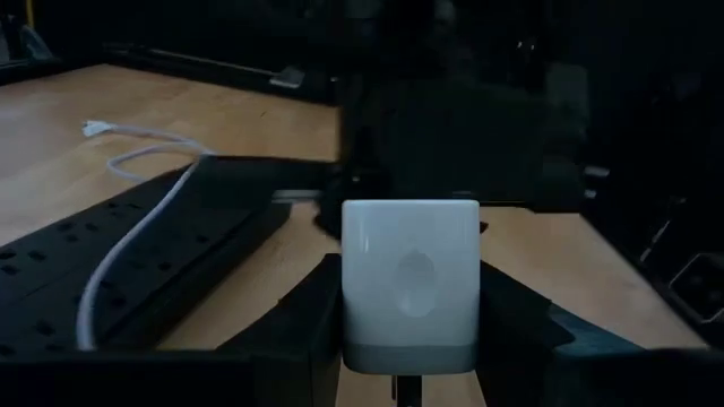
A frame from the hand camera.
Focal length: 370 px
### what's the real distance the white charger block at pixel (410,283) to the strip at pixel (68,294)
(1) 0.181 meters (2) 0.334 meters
1

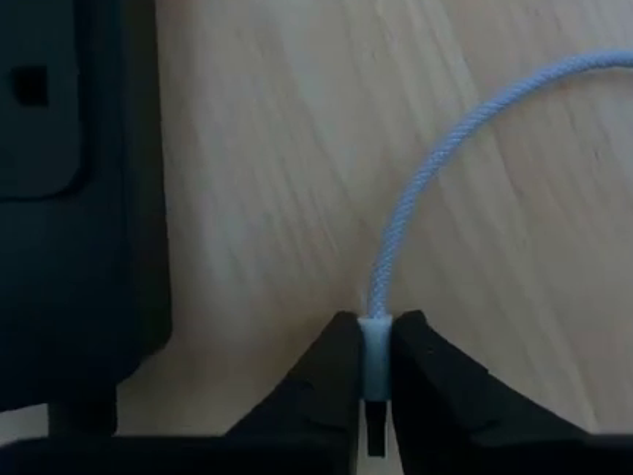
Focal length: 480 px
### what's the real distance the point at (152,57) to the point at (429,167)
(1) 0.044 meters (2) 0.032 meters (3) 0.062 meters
3

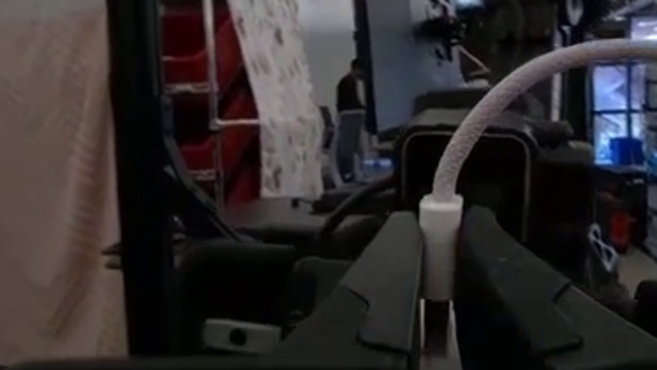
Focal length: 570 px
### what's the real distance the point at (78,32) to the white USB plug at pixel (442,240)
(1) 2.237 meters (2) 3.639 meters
1

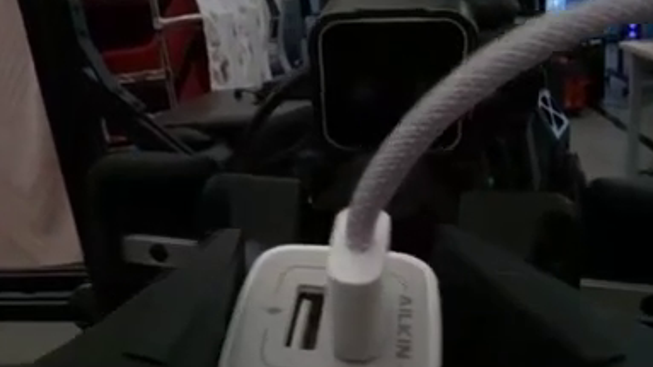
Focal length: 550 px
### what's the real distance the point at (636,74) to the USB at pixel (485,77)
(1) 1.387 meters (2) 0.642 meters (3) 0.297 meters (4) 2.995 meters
4

